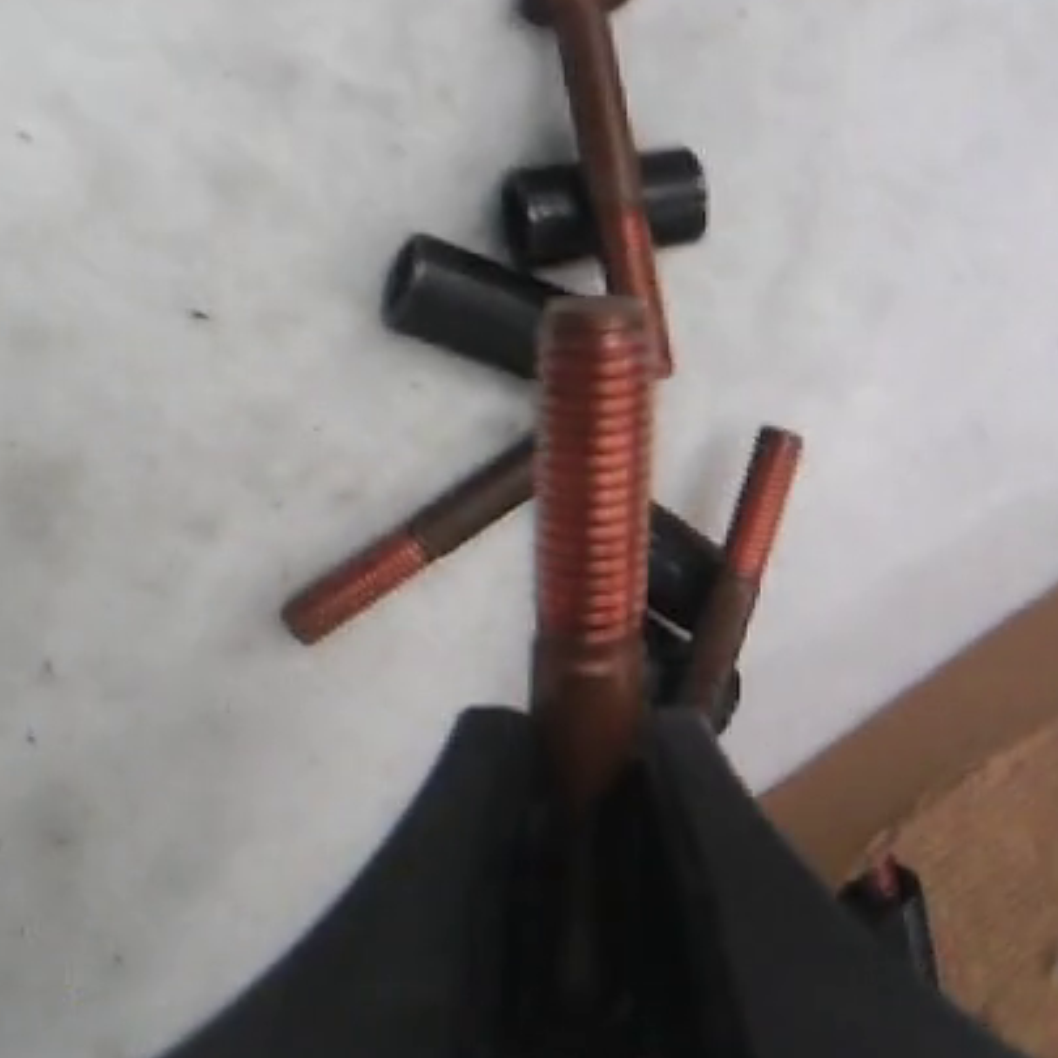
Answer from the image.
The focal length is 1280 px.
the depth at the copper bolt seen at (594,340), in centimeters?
10.3 centimeters

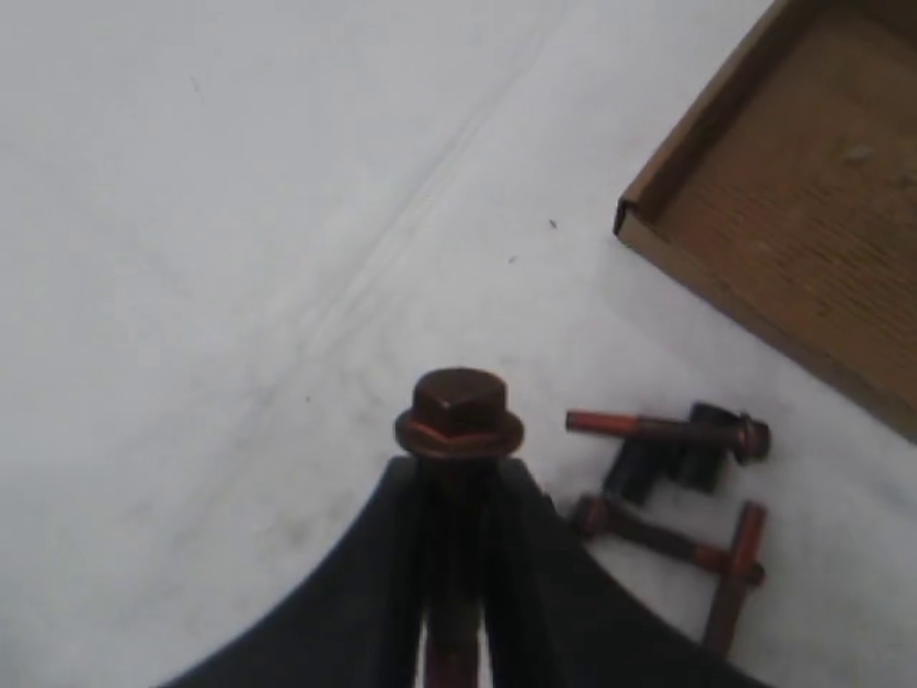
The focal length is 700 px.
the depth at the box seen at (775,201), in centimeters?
30.7 centimeters

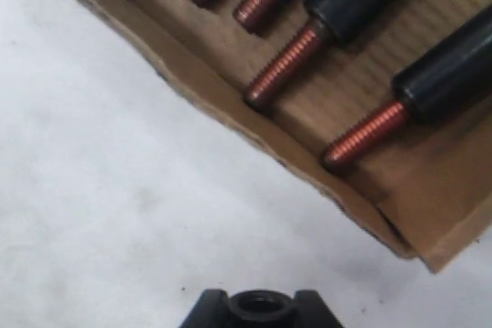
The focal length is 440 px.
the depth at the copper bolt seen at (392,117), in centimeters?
13.4 centimeters

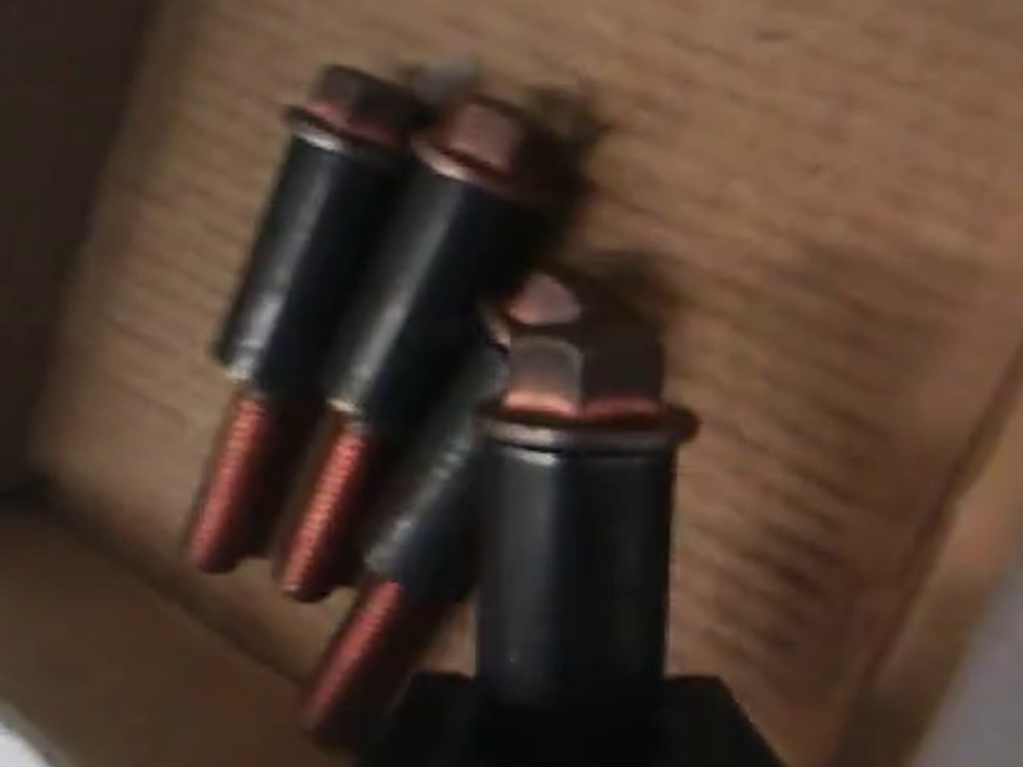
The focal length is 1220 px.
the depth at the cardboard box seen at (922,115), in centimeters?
14.2 centimeters

